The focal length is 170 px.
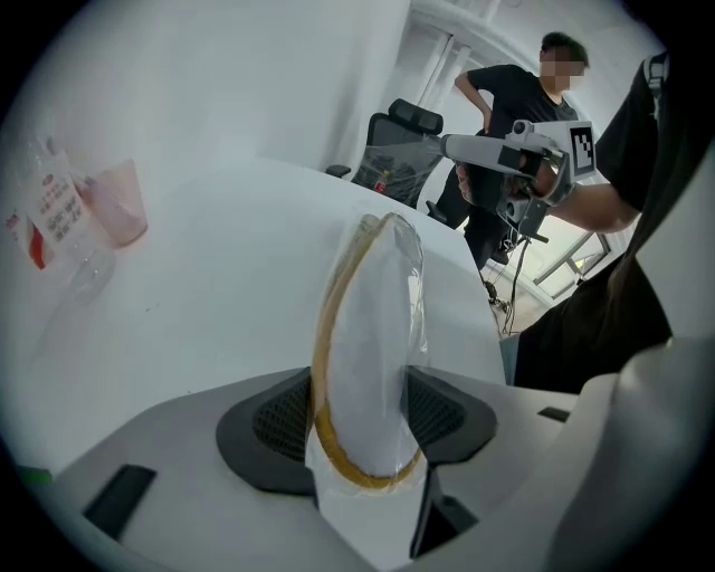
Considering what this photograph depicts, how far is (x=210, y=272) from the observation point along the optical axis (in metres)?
0.147

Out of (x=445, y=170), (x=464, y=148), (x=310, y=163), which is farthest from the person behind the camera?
(x=445, y=170)

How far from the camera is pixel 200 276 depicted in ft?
0.460

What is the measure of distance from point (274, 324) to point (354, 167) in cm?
132.7

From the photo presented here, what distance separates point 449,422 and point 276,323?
14.6cm

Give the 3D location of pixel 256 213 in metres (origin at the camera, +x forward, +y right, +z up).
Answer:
(0.218, -0.152, 0.108)

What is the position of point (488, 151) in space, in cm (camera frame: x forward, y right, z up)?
(10.9, 12.4, 12.8)

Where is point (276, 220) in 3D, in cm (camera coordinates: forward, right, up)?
(22.2, -11.8, 9.6)

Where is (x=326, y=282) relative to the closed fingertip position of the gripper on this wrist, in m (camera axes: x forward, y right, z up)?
(0.076, -0.043, 0.058)

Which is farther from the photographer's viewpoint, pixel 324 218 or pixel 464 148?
pixel 324 218

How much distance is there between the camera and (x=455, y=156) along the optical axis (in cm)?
12.9

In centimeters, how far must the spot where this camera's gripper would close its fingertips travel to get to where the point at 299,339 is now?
6.8

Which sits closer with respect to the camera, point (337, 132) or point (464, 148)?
point (464, 148)

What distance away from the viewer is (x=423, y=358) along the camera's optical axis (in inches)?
6.23

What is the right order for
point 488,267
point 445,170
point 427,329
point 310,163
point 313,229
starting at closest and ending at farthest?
1. point 427,329
2. point 313,229
3. point 310,163
4. point 445,170
5. point 488,267

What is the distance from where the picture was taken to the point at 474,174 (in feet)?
0.519

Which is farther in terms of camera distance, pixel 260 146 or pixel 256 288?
pixel 260 146

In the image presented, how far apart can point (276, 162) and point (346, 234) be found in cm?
32.9

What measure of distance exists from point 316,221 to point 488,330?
31.9cm

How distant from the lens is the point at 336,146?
828 mm

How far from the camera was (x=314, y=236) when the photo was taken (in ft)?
0.738

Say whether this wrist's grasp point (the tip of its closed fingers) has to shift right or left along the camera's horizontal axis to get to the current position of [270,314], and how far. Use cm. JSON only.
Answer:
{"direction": "left", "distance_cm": 8.9}

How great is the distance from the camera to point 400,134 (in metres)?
0.849

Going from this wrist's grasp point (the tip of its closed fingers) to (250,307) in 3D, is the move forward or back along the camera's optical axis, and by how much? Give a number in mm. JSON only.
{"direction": "forward", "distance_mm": 33}

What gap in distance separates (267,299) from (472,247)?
1035 mm

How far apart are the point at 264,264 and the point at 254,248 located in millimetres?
29

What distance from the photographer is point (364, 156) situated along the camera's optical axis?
922mm
